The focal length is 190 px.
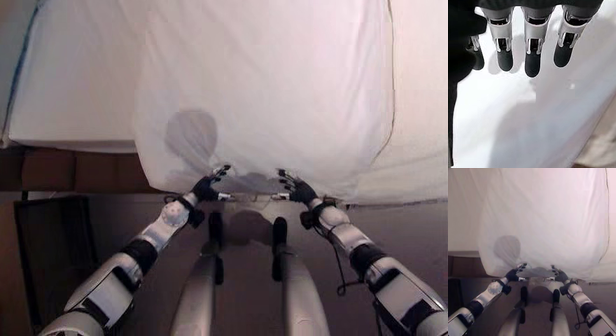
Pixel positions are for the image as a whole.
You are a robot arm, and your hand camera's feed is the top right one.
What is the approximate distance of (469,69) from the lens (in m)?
0.07

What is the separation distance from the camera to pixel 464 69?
0.210 feet

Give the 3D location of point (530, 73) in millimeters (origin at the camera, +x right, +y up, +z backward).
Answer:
(-2, 10, -202)

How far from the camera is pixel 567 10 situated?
12.9 centimetres

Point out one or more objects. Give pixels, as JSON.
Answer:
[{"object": "cover", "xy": [522, 145]}]

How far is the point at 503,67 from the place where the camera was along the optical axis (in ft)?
0.64

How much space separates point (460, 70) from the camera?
63 millimetres

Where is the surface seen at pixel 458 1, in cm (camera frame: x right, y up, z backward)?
(-2.0, 2.2, -5.4)

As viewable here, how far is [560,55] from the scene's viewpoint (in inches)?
7.11

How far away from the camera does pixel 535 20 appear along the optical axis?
14.6 cm

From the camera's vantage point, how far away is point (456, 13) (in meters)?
0.06
